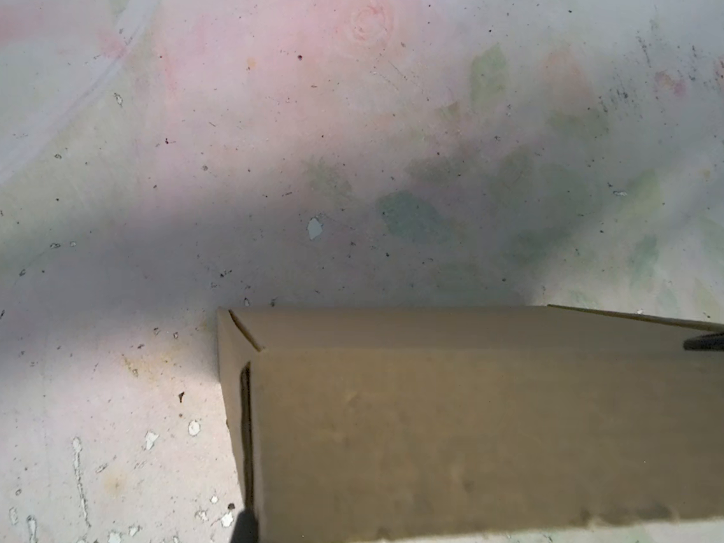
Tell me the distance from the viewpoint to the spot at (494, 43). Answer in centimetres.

Approximately 34.6 centimetres.

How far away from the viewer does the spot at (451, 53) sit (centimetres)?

Approximately 33.0 centimetres.

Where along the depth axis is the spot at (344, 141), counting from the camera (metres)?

Approximately 0.285 metres.

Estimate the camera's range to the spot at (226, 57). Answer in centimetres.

Approximately 26.2 centimetres.

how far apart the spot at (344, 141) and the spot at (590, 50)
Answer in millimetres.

Approximately 217 millimetres.

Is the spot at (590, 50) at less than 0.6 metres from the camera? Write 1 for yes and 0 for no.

1

